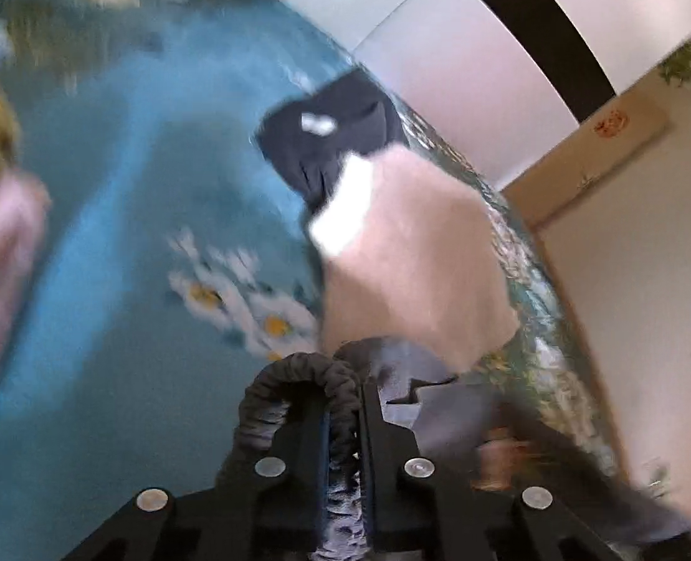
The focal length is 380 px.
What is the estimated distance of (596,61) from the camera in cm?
131.5

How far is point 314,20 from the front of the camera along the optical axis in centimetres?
131.2

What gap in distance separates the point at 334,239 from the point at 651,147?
3.255m

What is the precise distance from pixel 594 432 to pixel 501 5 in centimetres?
161.5

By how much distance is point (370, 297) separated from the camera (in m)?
0.337

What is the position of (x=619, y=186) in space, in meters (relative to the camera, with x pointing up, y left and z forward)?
(0.751, -2.159, 2.377)

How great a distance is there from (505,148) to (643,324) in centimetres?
142.1

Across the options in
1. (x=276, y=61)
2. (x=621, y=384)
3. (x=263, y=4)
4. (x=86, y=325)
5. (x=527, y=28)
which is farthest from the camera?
(x=621, y=384)

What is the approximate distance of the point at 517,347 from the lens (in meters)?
0.640

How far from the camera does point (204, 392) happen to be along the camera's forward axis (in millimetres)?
230

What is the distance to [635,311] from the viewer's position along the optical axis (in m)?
1.929

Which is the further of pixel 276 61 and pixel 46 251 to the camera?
pixel 276 61

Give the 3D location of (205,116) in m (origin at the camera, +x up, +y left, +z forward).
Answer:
(0.198, 0.166, 0.404)

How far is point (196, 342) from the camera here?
248 mm

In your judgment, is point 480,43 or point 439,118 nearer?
point 480,43

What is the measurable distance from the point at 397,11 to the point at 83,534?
173.3 cm

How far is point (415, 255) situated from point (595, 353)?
234.3 centimetres

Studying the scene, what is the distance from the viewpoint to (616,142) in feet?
8.084

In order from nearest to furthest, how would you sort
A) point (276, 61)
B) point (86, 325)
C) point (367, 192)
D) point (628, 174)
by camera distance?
point (86, 325) → point (367, 192) → point (276, 61) → point (628, 174)

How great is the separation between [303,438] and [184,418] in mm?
156

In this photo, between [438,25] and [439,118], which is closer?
[438,25]

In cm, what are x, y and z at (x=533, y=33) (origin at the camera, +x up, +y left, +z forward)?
(110.3, -84.1, 128.2)

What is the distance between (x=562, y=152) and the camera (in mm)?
2805
